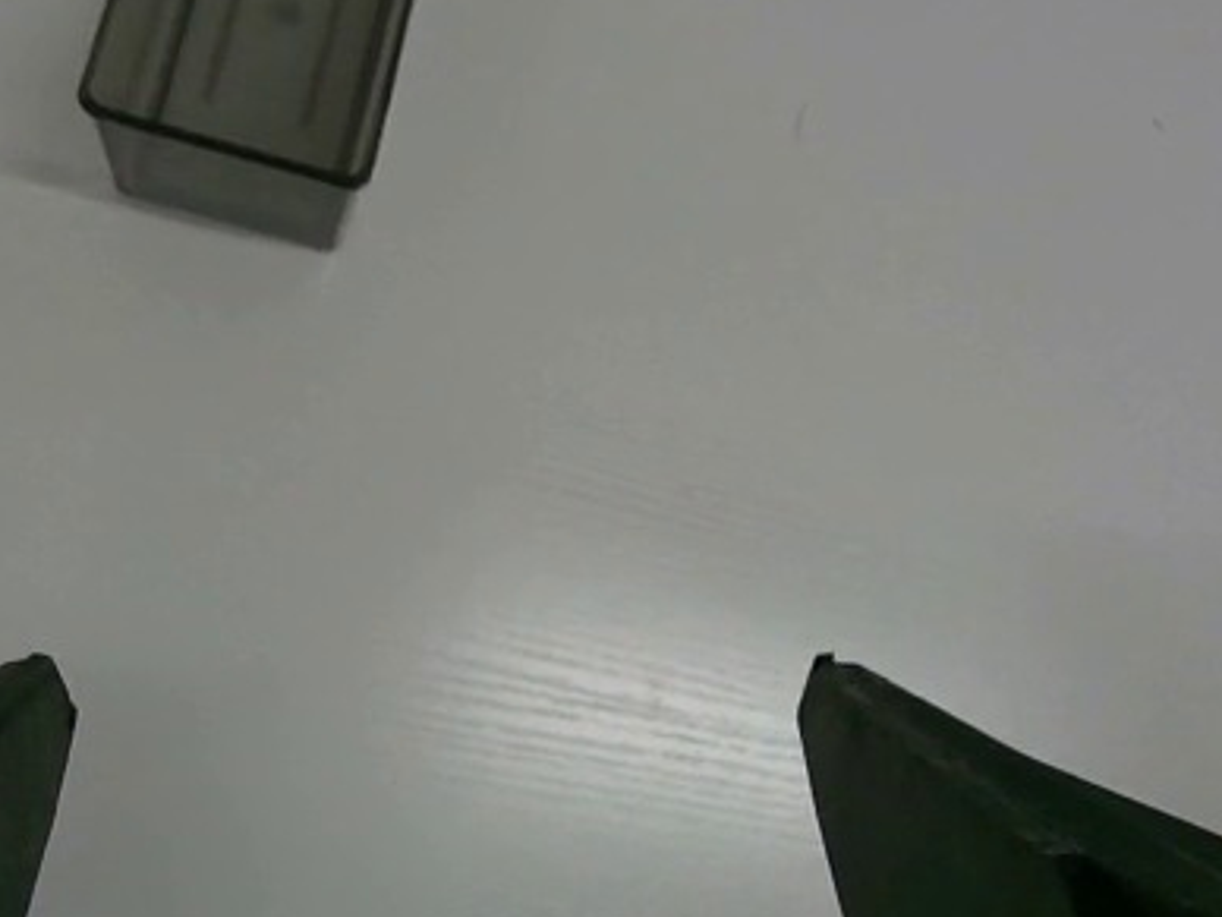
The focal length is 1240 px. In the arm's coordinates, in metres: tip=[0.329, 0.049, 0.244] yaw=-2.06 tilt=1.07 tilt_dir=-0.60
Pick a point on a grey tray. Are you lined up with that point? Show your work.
Grey tray: at (269, 1)
Spot straight below the gripper: (307, 736)
Error right in the picture ~ -0.018 m
Error up in the picture ~ 0.234 m
Picture right, in the arm's axes = (cos(yaw), sin(yaw)) = (cos(-2.06), sin(-2.06)) = (-0.470, -0.883)
Picture up, in the arm's axes = (-sin(yaw), cos(yaw)) = (0.883, -0.470)
Move = error right * picture right + error up * picture up = -0.018 * (-0.470, -0.883) + 0.234 * (0.883, -0.470) = (0.215, -0.094) m
Goal = tip + move = (0.329, 0.049) + (0.215, -0.094) = (0.544, -0.045) m
Distance to move = sqrt(0.215**2 + (-0.094)**2) = 0.235 m
Lined up (within 0.02 m)? 0.235 >= 0.02, so no
